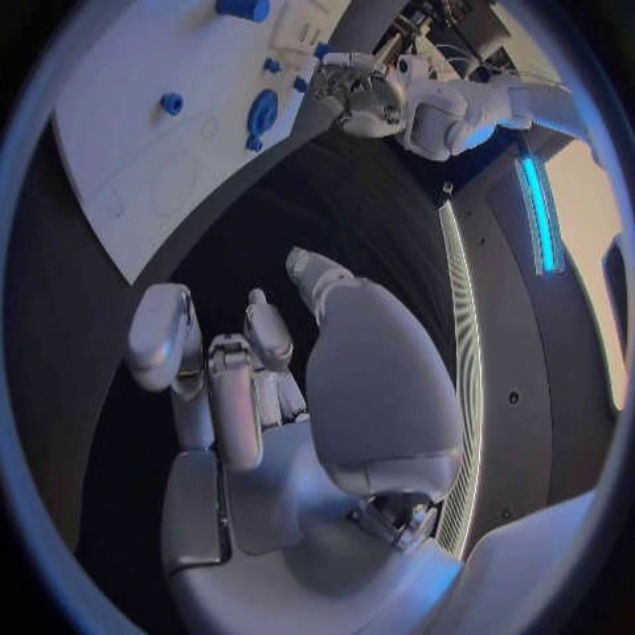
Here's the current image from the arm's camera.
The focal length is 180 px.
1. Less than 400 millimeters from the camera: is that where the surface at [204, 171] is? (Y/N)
Y.
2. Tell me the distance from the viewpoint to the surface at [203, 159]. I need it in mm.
155 millimeters.
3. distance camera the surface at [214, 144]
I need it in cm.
15.7 centimeters.
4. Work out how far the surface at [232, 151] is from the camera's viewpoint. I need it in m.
0.196 meters.
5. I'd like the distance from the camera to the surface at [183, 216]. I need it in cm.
18.2 centimeters.
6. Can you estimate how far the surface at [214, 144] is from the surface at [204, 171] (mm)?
30 millimeters.
